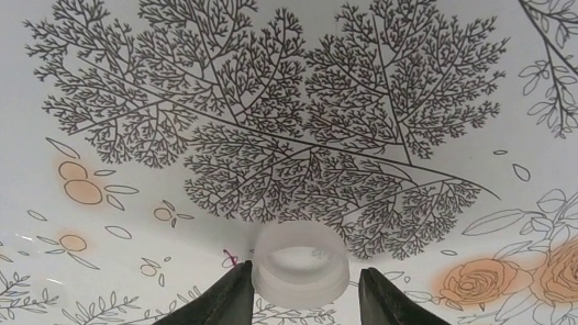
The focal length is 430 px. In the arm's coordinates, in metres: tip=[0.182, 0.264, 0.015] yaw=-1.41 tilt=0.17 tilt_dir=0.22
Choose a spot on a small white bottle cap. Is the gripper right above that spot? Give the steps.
Small white bottle cap: at (300, 258)
Spot straight below the gripper: (305, 274)
Gap right in the image ~ -0.002 m
Gap up in the image ~ 0.006 m
Image right, in the arm's axes = (cos(yaw), sin(yaw)) = (cos(-1.41), sin(-1.41)) = (0.160, -0.987)
Image up, in the arm's axes = (-sin(yaw), cos(yaw)) = (0.987, 0.160)
Move = gap right * image right + gap up * image up = -0.002 * (0.160, -0.987) + 0.006 * (0.987, 0.160) = (0.006, 0.003) m
New position = tip + move = (0.182, 0.264) + (0.006, 0.003) = (0.188, 0.267) m
Length of the move = sqrt(0.006**2 + 0.003**2) = 0.007 m
Lined up (within 0.02 m)? 0.007 < 0.02, so yes
